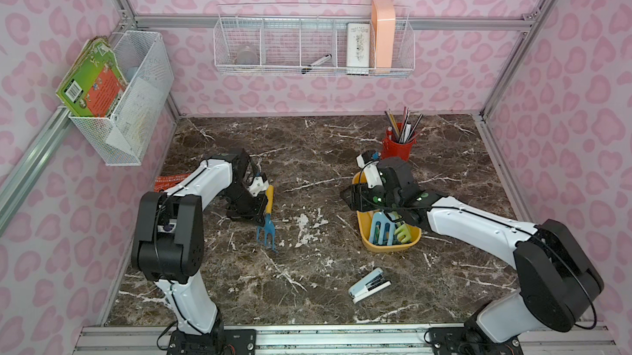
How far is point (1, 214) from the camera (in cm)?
55.0
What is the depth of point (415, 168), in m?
1.08
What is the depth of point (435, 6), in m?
0.96
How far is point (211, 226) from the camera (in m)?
0.95
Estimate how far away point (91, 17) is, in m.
0.82
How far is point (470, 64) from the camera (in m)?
1.11
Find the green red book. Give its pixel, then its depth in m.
(94, 85), 0.734 m
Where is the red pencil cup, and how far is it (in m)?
(405, 149), 1.050 m
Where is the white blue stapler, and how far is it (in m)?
(370, 285), 0.819 m
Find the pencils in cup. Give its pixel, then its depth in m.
(404, 132), 1.047 m
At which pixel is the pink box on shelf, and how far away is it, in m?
(383, 11), 0.831 m
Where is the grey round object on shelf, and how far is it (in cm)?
(246, 57), 98.1 cm
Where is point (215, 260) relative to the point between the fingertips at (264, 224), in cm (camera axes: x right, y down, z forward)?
-13.0, 9.4, -2.3
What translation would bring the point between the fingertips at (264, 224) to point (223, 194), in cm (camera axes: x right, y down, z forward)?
-7.5, -10.6, -13.6
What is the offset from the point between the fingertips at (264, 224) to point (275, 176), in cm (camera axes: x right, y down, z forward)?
1.3, -11.7, 15.2
